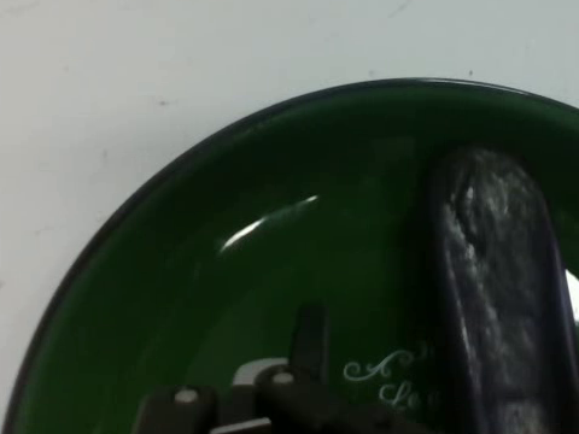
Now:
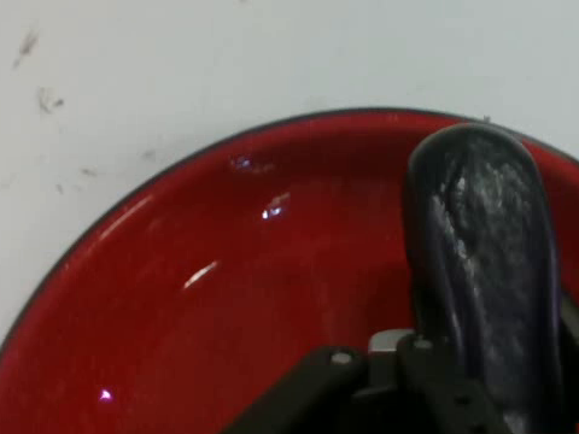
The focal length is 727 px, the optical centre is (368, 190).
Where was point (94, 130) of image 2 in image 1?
out of view
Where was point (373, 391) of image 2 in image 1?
moved
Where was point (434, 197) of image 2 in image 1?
moved
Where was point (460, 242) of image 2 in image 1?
moved
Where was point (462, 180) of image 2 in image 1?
moved
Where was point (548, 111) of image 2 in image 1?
out of view
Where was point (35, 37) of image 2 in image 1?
out of view
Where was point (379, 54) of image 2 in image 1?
out of view
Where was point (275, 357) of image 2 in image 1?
out of view
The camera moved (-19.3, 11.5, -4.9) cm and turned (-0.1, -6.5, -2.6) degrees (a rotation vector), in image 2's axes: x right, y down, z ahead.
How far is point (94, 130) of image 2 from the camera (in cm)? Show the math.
Match in image 1: out of view, so can't triangulate
Estimated depth ~ 30.7 cm
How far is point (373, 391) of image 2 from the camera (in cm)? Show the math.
Match in image 1: it moved, so can't triangulate
Estimated depth ~ 13.2 cm
